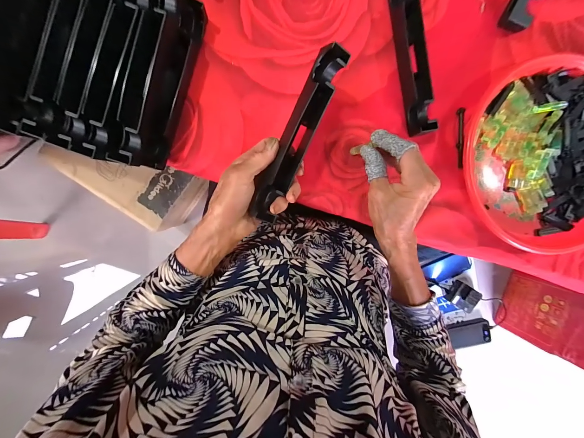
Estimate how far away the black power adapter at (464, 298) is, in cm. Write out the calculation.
Endpoints: (441, 284), (475, 307)
Actual span ≈ 12.5 cm
Span in the image = √((475 - 441)² + (307 - 284)²) = 41 px
Focal length ≈ 260 px
Distance from the camera = focal length × actual span / span in the image = 260 × 12.5 / 41 = 79.3 cm
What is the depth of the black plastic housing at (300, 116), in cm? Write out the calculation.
Endpoints: (341, 46), (255, 217)
Actual span ≈ 21.0 cm
Span in the image = √((341 - 255)² + (217 - 46)²) = 191 px
Distance from the camera = focal length × actual span / span in the image = 260 × 21.0 / 191 = 28.6 cm
